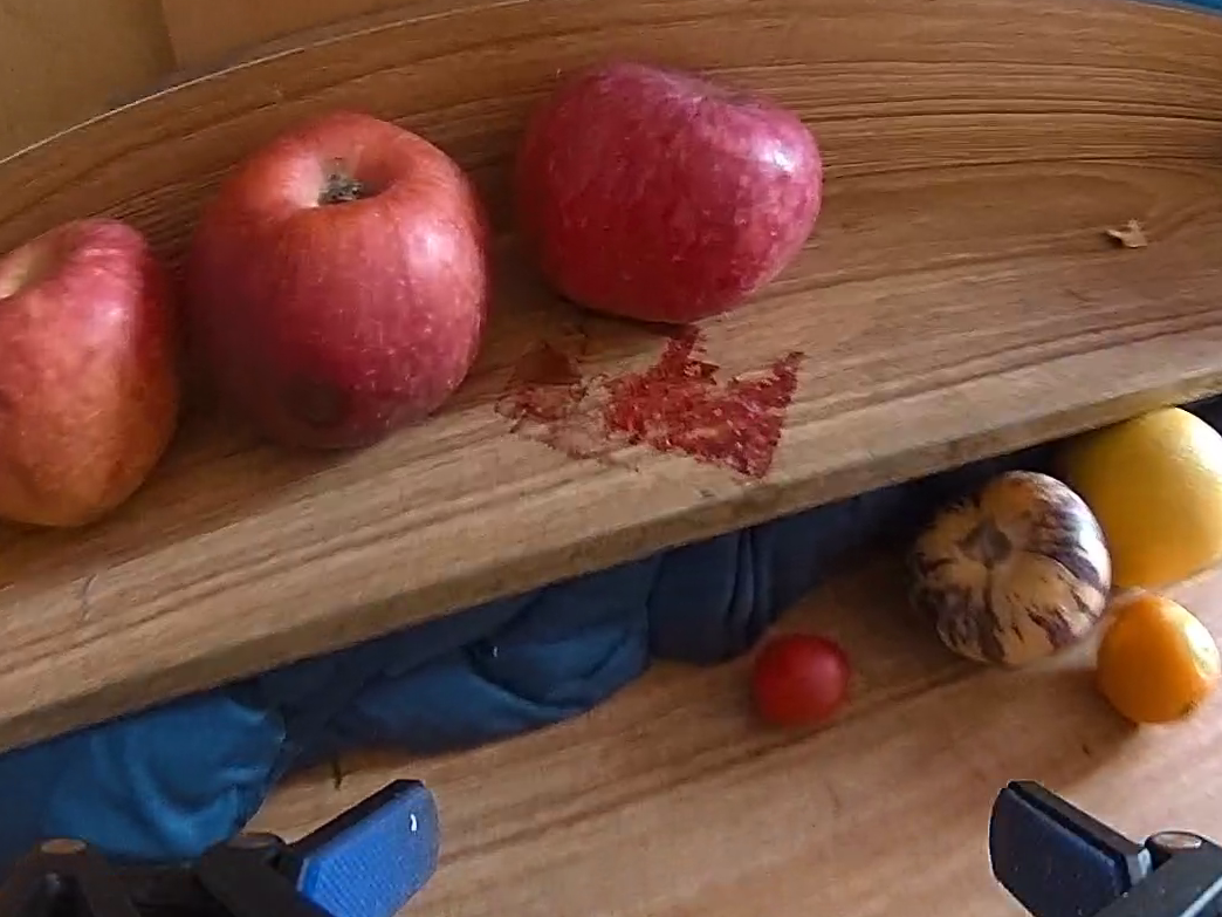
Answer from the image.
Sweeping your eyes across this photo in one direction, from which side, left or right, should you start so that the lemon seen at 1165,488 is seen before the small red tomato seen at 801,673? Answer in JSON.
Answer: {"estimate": "right"}
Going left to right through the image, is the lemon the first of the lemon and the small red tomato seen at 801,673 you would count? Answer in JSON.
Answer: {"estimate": "no"}
